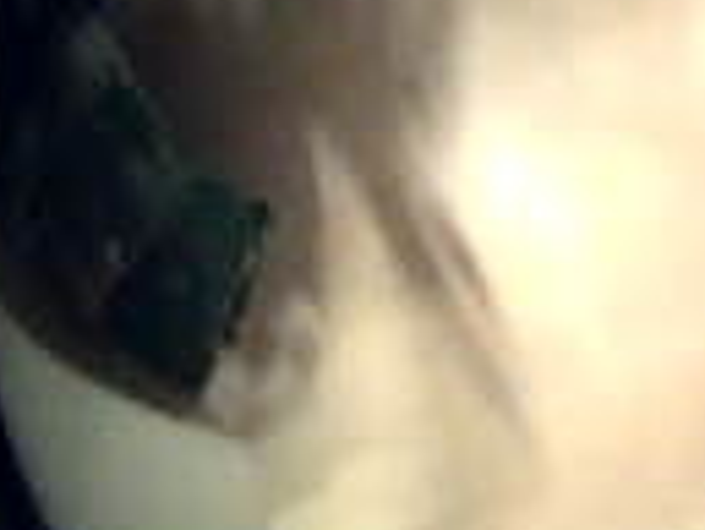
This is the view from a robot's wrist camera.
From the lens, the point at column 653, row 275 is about 86 mm away.
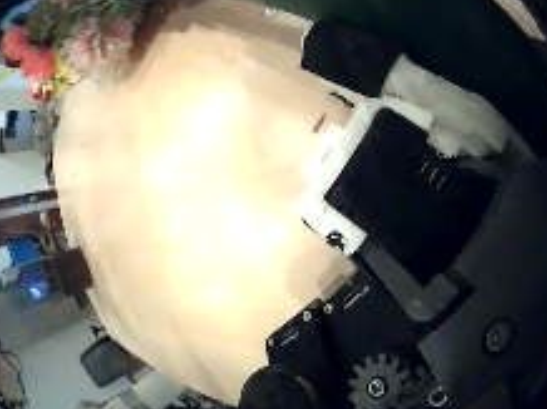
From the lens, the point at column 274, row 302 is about 111 mm away.
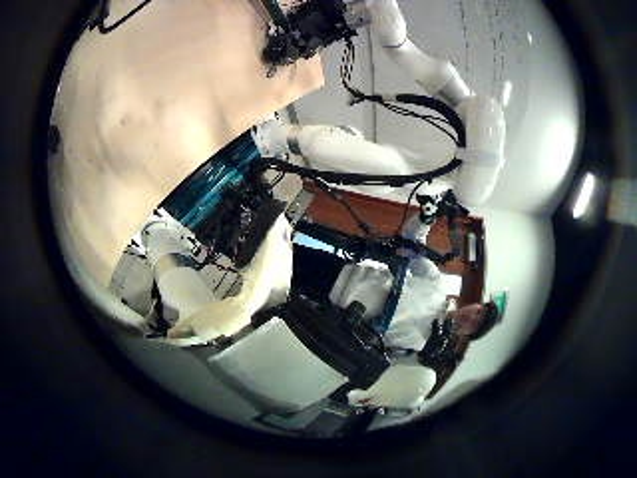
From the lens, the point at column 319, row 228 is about 758 mm away.
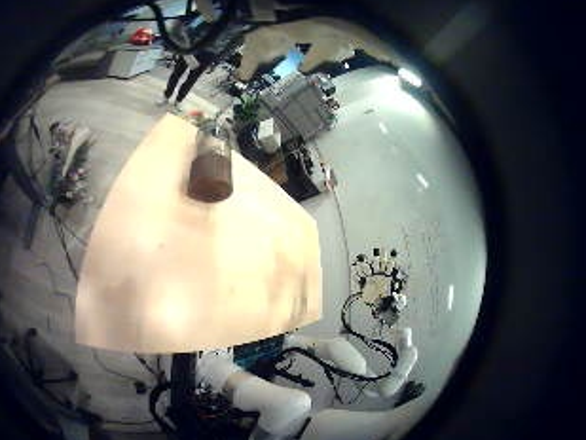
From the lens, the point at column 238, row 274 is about 393 mm away.
